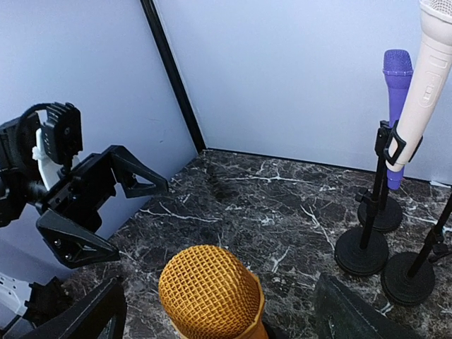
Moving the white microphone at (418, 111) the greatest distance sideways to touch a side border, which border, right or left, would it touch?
left
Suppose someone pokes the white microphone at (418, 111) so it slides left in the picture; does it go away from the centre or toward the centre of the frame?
toward the centre
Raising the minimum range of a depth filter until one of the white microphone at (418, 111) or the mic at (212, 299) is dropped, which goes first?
the mic
